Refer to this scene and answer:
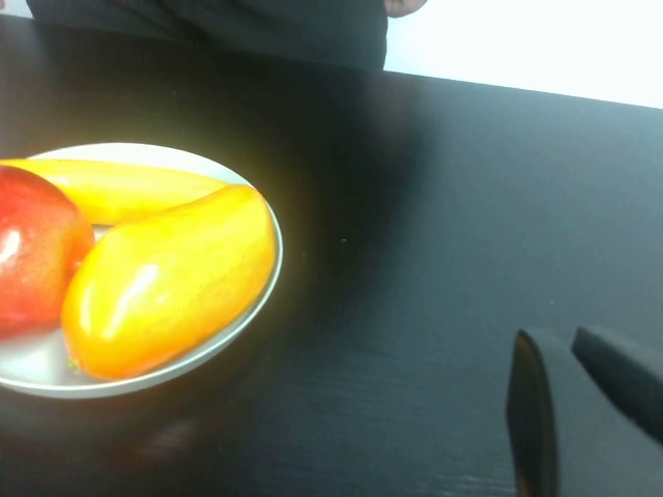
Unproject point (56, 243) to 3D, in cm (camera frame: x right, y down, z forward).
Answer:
(-11.8, -0.5, 27.9)

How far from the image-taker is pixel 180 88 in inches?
20.67

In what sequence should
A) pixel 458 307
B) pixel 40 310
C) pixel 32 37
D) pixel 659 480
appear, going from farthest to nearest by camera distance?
pixel 32 37 → pixel 458 307 → pixel 40 310 → pixel 659 480

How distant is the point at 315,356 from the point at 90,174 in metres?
0.17

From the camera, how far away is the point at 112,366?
26.8cm

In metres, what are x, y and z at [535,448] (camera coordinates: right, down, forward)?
(0.033, 0.030, 0.097)

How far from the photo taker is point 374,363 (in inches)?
13.06

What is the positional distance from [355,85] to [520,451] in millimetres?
493

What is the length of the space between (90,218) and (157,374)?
0.408 feet

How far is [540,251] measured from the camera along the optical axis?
418mm

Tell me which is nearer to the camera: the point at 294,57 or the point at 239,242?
the point at 239,242

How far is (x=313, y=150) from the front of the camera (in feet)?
1.57

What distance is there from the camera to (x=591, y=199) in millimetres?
472

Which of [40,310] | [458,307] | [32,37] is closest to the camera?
[40,310]

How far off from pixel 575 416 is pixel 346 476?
0.707 ft

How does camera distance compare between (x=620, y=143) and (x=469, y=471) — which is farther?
(x=620, y=143)

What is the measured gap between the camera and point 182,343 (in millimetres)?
279

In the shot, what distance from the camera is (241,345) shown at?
33.1 centimetres

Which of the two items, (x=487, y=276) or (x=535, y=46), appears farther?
(x=535, y=46)

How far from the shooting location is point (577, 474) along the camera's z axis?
0.07m

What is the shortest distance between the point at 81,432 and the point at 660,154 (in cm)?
49.7

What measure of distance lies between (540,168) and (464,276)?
0.16 meters

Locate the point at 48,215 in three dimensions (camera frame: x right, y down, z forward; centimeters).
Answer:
(-12.3, -1.8, 28.1)
